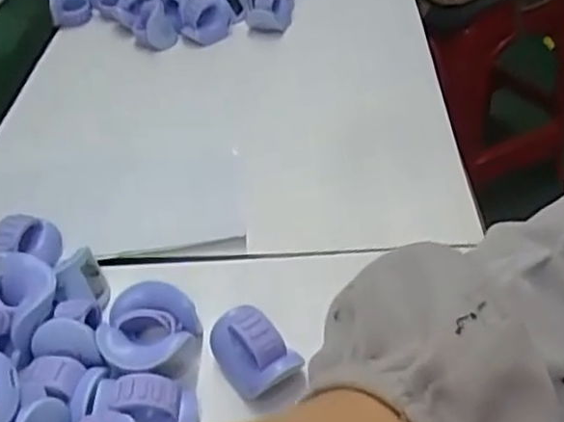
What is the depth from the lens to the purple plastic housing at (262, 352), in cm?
31.3
